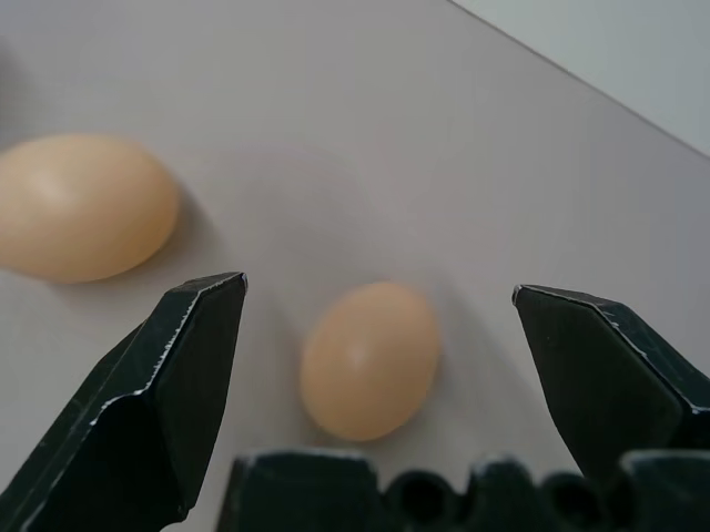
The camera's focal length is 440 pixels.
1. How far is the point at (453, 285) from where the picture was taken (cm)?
about 15.6 cm
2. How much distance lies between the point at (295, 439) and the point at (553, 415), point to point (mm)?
about 65 mm
